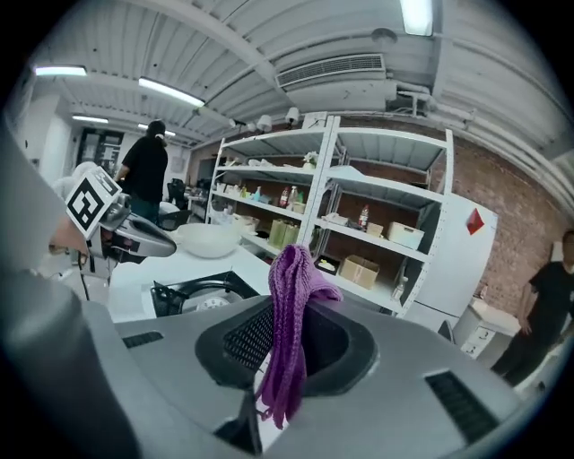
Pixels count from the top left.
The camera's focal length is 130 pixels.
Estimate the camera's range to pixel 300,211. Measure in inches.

49.7 inches

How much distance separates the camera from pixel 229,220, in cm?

190.0 centimetres

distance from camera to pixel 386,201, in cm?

131.8 centimetres

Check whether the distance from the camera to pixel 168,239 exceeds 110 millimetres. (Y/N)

Y

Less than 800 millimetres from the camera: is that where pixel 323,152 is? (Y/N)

N

